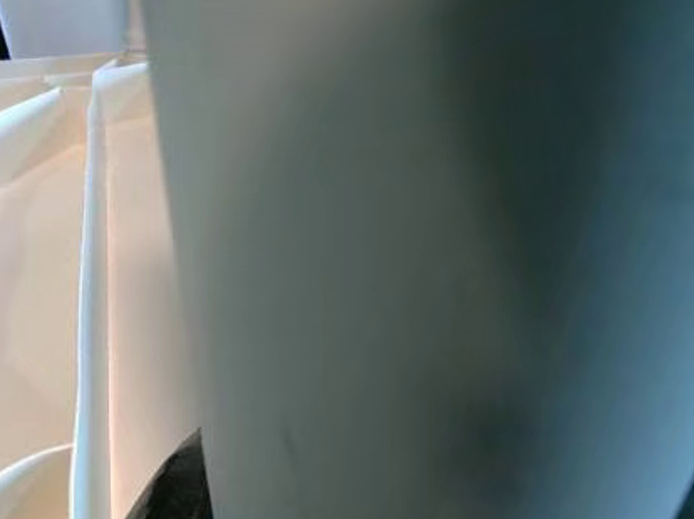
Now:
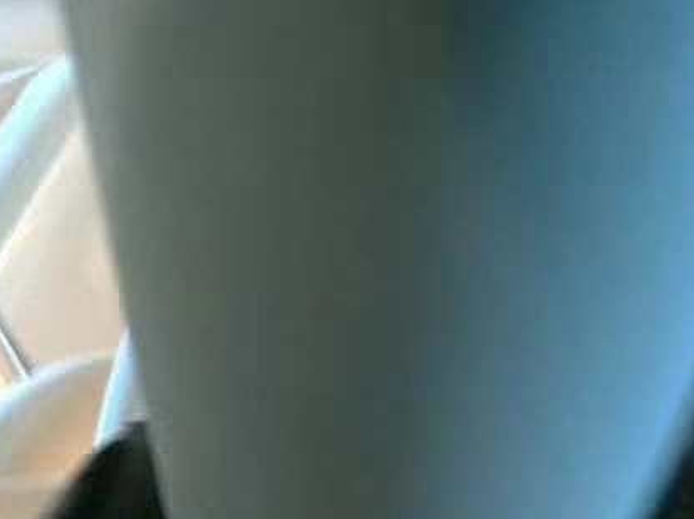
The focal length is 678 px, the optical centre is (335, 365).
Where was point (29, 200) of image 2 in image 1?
out of view
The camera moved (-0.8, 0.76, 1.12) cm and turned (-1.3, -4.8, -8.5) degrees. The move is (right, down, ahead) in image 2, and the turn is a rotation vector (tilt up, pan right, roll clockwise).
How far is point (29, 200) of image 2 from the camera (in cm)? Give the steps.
Same point in image 1: out of view, so can't triangulate
Depth by eye ≈ 24.7 cm
